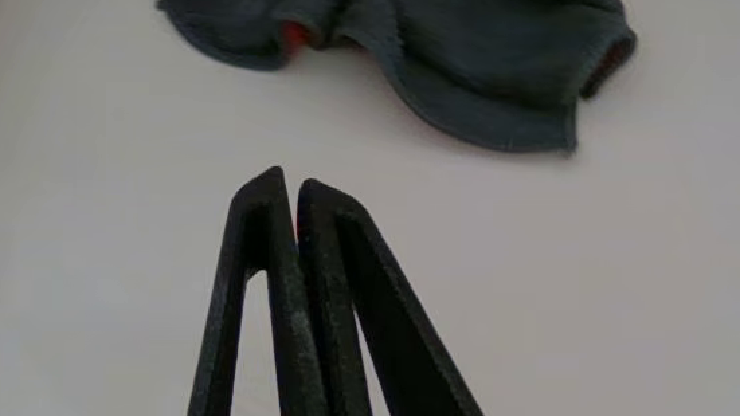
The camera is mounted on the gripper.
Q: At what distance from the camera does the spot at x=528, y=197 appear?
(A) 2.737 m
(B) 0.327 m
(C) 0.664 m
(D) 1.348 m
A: (B) 0.327 m
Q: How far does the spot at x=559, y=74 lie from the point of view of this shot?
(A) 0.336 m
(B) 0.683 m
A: (A) 0.336 m
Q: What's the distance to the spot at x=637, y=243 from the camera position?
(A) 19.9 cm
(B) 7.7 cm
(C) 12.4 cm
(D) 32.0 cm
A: (D) 32.0 cm
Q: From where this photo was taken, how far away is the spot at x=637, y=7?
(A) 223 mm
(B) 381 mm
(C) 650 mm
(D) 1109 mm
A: (B) 381 mm
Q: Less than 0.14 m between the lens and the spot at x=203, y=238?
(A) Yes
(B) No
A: (B) No
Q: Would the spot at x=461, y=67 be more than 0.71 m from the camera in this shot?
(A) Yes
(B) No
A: (B) No
